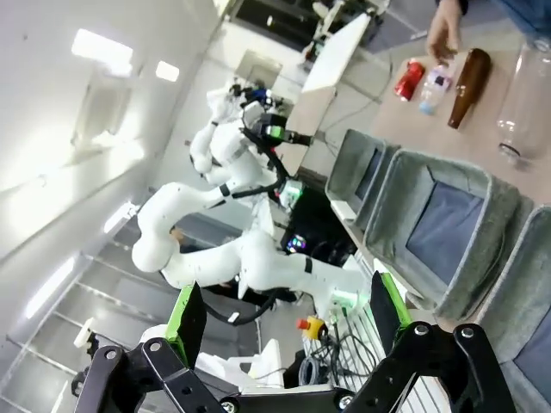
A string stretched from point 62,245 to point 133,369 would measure 12.7 ft.
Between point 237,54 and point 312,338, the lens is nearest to point 312,338.
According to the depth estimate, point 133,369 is 0.3 ft from the camera.
